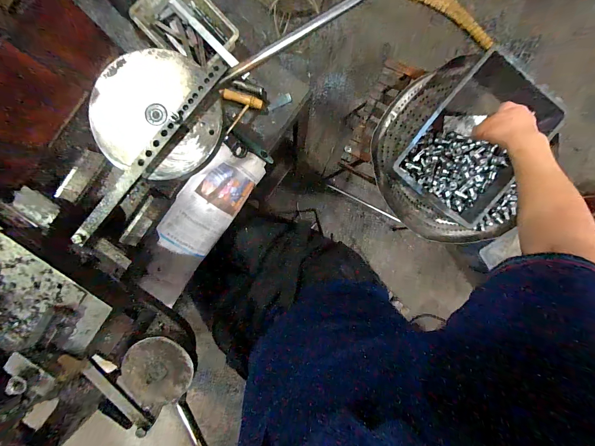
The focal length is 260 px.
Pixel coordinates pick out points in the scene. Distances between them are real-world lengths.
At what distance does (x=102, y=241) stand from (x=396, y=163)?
0.522 meters

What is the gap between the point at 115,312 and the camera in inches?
15.53

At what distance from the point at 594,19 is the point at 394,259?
154.2 cm

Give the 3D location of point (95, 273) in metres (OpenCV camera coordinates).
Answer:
(-0.299, 0.075, 0.385)

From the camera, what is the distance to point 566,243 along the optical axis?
309 millimetres

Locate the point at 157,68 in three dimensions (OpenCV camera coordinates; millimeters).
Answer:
(-223, -247, 414)

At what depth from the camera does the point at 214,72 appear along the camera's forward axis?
1.232 ft

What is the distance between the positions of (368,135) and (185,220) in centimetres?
44.0

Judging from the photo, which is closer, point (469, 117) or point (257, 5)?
point (469, 117)

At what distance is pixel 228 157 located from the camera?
1.693 feet

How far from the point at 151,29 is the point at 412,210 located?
0.661m

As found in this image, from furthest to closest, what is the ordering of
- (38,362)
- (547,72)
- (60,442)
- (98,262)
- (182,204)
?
(547,72), (60,442), (182,204), (98,262), (38,362)

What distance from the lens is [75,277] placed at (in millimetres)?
367

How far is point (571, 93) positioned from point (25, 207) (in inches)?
89.66

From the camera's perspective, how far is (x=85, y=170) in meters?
0.413

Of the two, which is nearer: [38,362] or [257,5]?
[38,362]

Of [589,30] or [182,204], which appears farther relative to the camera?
[589,30]

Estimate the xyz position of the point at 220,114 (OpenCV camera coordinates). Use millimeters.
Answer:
(-117, -165, 395)

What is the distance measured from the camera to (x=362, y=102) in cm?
59.9

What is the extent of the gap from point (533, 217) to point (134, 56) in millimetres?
610

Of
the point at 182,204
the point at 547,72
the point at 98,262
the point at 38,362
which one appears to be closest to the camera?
the point at 38,362

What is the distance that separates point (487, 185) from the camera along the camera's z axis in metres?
0.538

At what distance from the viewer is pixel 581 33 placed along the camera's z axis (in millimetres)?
1360
